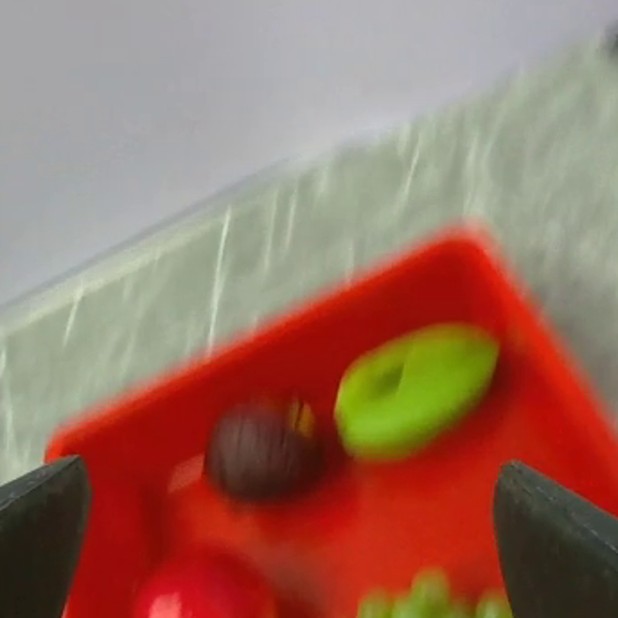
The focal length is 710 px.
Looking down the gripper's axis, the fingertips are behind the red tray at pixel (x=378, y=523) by 0.120 m.
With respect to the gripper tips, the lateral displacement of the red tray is 0.043 m to the right.
